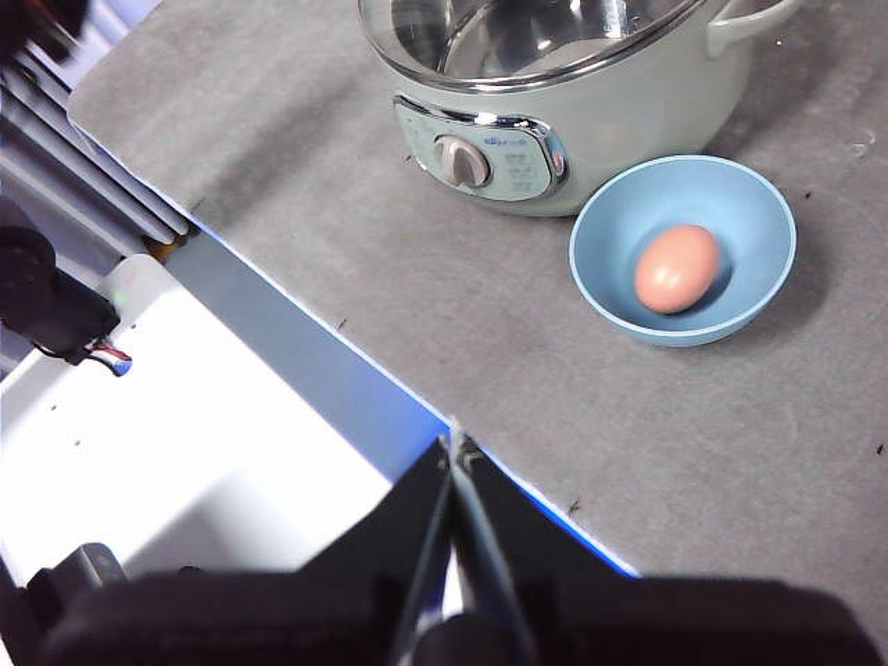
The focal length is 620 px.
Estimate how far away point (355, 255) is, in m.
0.493
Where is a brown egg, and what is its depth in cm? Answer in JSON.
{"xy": [679, 268], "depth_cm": 36.4}
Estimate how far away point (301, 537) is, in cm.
41.4
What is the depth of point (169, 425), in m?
0.481
